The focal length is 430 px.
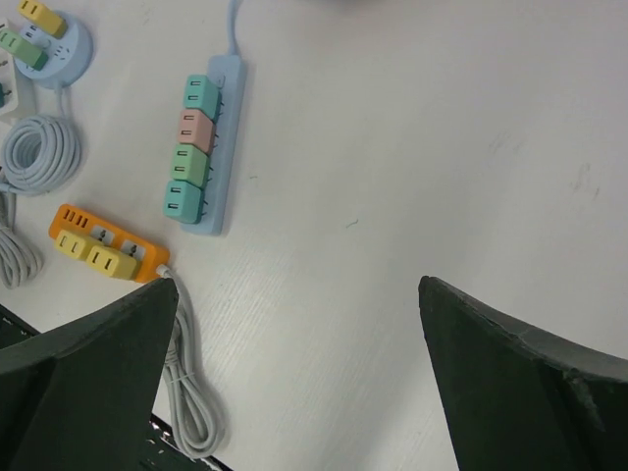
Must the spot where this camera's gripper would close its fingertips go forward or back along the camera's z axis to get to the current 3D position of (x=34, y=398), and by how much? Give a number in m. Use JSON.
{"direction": "back", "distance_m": 0.080}

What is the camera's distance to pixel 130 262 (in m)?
0.472

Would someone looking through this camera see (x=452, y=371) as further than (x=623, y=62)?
No

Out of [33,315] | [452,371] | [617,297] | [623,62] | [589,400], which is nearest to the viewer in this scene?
[589,400]

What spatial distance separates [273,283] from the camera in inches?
19.42

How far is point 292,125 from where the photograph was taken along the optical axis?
0.525 meters

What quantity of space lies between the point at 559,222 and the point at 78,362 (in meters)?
0.477

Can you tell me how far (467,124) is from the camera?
485 mm

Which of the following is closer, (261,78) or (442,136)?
(442,136)

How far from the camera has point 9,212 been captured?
0.577 m

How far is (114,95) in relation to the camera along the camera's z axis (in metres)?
0.583

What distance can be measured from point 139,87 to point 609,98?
1.878 feet

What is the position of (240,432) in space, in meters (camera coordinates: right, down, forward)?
(-0.082, 0.220, 0.469)

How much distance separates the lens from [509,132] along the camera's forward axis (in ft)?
1.557

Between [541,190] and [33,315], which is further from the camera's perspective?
[33,315]

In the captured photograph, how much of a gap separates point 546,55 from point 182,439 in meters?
0.594

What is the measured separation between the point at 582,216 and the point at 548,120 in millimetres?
111

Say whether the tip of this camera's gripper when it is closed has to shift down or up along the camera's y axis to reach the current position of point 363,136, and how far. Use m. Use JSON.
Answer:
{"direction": "up", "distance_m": 0.134}

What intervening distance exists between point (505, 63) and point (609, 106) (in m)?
0.117

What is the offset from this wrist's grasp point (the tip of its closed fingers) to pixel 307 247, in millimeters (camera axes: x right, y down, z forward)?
(-1, -3, 344)

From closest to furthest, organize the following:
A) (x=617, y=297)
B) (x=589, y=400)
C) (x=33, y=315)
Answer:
(x=589, y=400) → (x=617, y=297) → (x=33, y=315)

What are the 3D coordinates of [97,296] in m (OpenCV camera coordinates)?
(-0.278, 0.079, 0.532)

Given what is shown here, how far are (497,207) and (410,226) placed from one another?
9.4cm

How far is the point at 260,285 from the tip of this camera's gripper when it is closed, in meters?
0.353

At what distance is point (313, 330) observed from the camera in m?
0.475

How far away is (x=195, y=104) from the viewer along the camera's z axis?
0.470 meters

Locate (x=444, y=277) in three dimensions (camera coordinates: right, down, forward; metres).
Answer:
(0.139, 0.045, 0.460)
